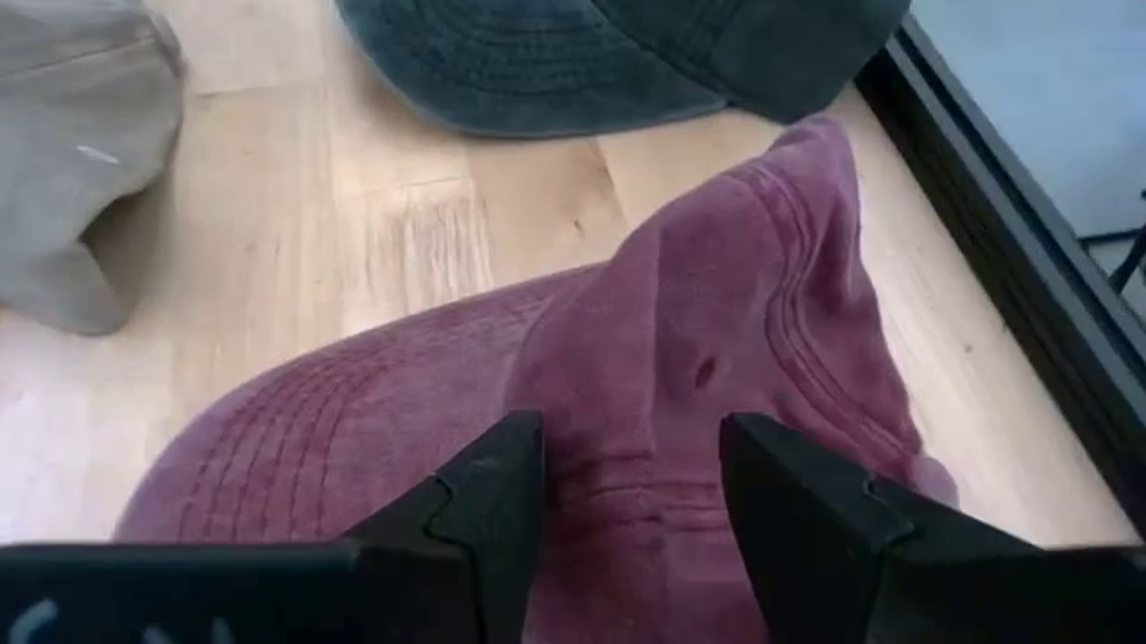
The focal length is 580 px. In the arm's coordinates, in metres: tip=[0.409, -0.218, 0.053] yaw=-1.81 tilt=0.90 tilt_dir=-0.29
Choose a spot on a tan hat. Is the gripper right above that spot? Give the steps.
Tan hat: at (90, 50)
Going straight down, the gripper lands at: (632, 424)
Gap right in the picture ≈ -0.161 m
Gap up in the picture ≈ 0.124 m
Picture right, in the arm's axes = (cos(yaw), sin(yaw)) = (cos(-1.81), sin(-1.81)) = (-0.237, -0.972)
Picture up, in the arm's axes = (-sin(yaw), cos(yaw)) = (0.972, -0.237)
Move = gap right * picture right + gap up * picture up = -0.161 * (-0.237, -0.972) + 0.124 * (0.972, -0.237) = (0.159, 0.127) m
Goal = tip + move = (0.409, -0.218) + (0.159, 0.127) = (0.568, -0.091) m
Length of the move = sqrt(0.159^2 + 0.127^2) = 0.203 m
Lined up (within 0.02 m)? 0.203 >= 0.02, so no
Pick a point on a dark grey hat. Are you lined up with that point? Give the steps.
Dark grey hat: at (511, 68)
Going straight down, the gripper lands at: (632, 424)
Gap right in the picture ≈ -0.031 m
Gap up in the picture ≈ 0.137 m
Picture right, in the arm's axes = (cos(yaw), sin(yaw)) = (cos(-1.81), sin(-1.81)) = (-0.237, -0.972)
Picture up, in the arm's axes = (-sin(yaw), cos(yaw)) = (0.972, -0.237)
Move = gap right * picture right + gap up * picture up = -0.031 * (-0.237, -0.972) + 0.137 * (0.972, -0.237) = (0.141, -0.002) m
Goal = tip + move = (0.409, -0.218) + (0.141, -0.002) = (0.550, -0.220) m
Length of the move = sqrt(0.141^2 + (-0.002)^2) = 0.141 m
Lined up (within 0.02 m)? 0.141 >= 0.02, so no
